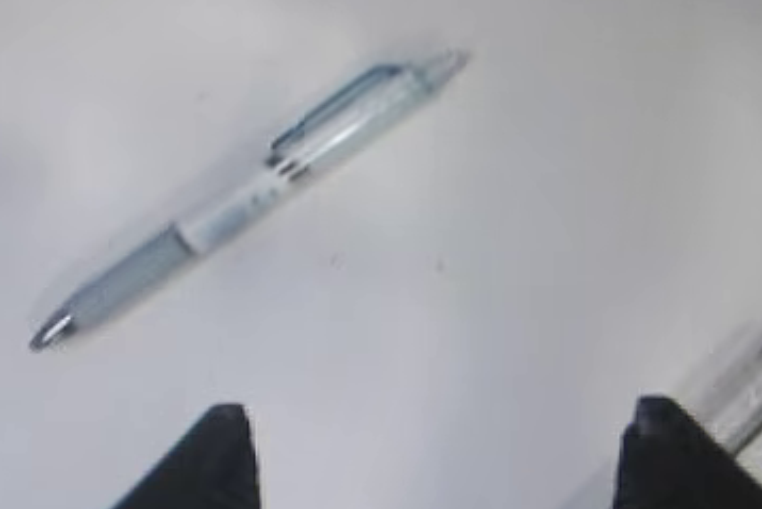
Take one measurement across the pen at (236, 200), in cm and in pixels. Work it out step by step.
Physical size ≈ 14.8 cm
Endpoints: (32, 348), (441, 53)
Size in the image = √((441 − 32)² + (348 − 53)²) = 504 px
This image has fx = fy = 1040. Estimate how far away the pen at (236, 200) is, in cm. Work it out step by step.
Depth = focal length × physical size ÷ size in the image = 1040 × 14.8 ÷ 504 = 30.5 cm
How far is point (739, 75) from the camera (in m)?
0.30
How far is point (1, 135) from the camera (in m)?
0.32
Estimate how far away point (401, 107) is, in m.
0.31
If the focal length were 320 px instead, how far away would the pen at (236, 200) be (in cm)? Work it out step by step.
Depth = focal length × physical size ÷ size in the image = 320 × 14.8 ÷ 504 = 9.4 cm
